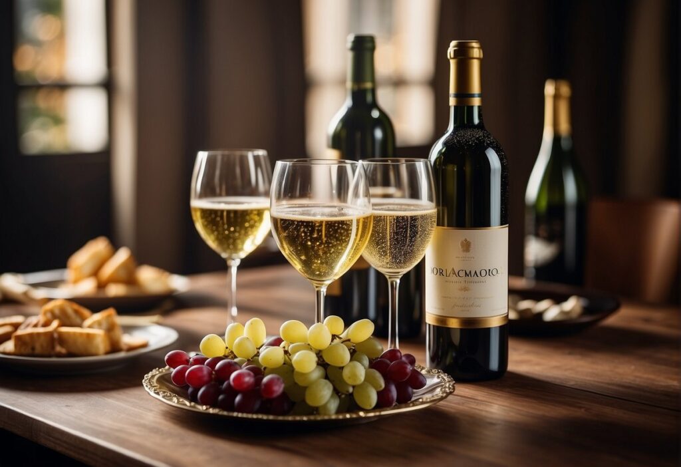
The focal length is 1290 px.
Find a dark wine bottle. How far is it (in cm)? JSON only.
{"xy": [469, 234], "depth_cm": 114.1}
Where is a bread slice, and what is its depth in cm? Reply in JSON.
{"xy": [83, 341], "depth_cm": 121.1}
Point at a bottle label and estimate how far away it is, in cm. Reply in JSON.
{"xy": [468, 277], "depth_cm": 113.7}
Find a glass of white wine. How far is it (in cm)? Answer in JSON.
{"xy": [399, 223], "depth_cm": 114.1}
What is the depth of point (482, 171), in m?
1.147
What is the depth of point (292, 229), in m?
1.134
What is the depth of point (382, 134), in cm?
133.1
